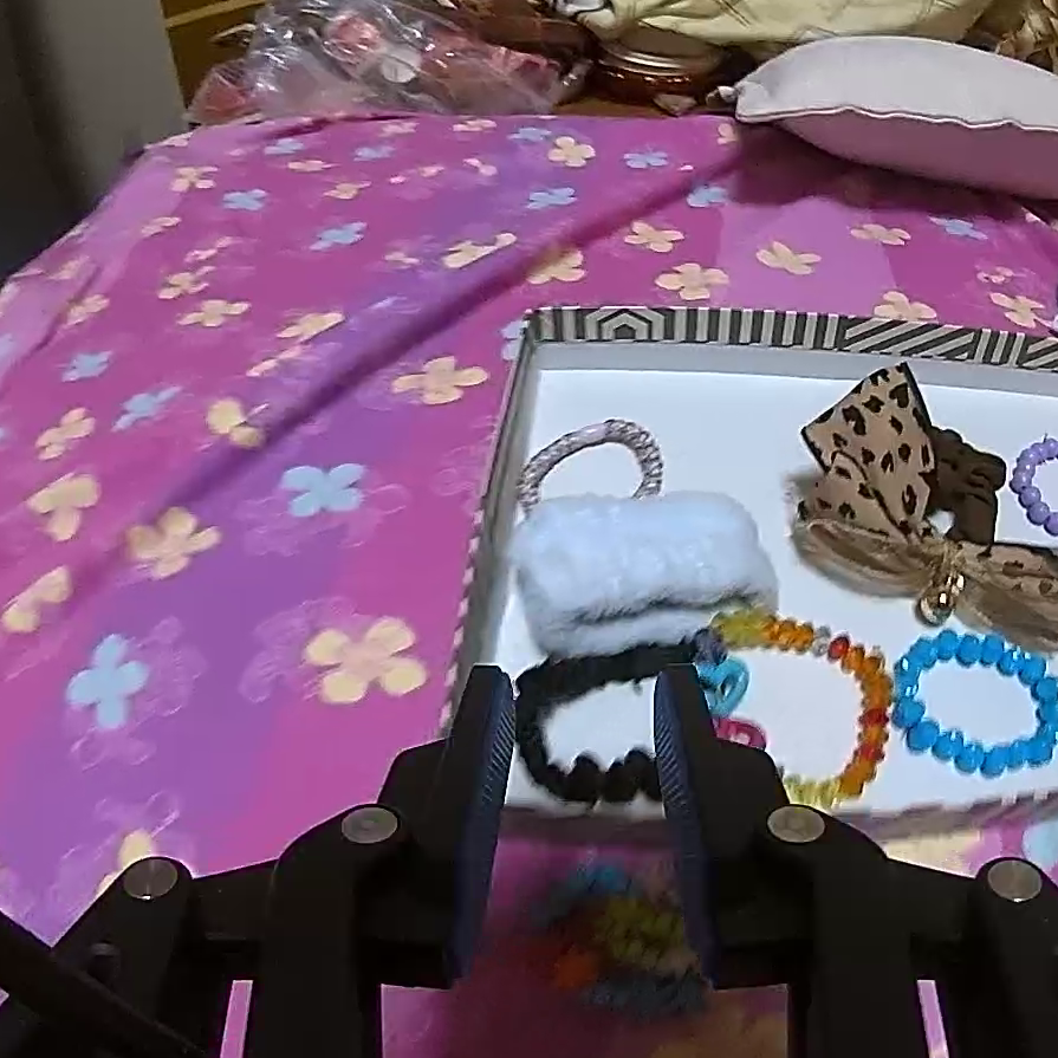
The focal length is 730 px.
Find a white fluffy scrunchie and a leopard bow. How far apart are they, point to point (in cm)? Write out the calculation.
White fluffy scrunchie: pixel (609, 573), depth ≈ 21.6 cm
Leopard bow: pixel (865, 531), depth ≈ 24.1 cm
Offset across the image ≈ 9.1 cm
Depth offset = 24.1 - 21.6 = 2.5 cm
Total distance = √(offset across the image² + depth offset²) = √(9.1² + 2.5²) = 9.4 cm
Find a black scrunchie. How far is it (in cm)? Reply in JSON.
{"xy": [557, 680], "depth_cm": 22.4}
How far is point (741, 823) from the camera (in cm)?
8.0
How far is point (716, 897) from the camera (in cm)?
7.1
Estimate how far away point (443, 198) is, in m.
0.509
